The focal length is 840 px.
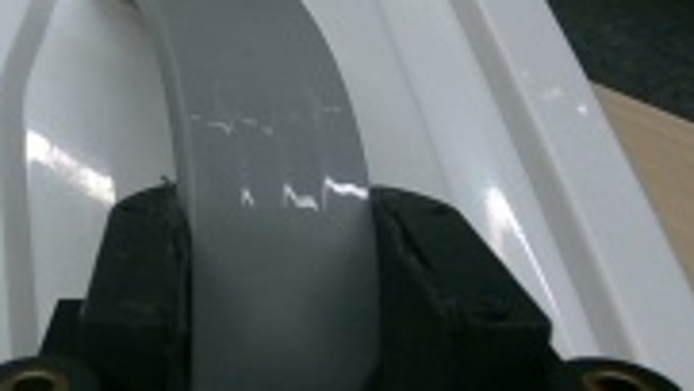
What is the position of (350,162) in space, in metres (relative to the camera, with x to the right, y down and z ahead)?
(0.000, -0.004, 0.093)

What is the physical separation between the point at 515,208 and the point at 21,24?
0.10 meters

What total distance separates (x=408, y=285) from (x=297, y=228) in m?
0.01

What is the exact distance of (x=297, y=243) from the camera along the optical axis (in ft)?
0.28

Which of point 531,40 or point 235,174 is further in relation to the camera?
point 531,40

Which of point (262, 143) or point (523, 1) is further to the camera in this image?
point (523, 1)

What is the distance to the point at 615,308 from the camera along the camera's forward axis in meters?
0.16

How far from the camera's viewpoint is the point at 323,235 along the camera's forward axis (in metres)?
0.09

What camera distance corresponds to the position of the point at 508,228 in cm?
16.8

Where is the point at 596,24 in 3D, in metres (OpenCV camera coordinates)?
(0.402, -0.282, 1.461)

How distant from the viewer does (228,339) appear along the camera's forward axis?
0.267ft

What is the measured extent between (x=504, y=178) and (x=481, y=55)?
2.9cm

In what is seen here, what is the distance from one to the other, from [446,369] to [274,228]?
23 millimetres

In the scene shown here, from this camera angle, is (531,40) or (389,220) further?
(531,40)

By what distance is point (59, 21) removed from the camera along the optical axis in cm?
16.4

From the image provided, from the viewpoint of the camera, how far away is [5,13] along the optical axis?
0.528 feet

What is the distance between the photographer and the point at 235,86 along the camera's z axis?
0.09 metres

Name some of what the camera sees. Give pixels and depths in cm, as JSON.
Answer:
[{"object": "grey handle", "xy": [258, 143], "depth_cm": 9.0}]
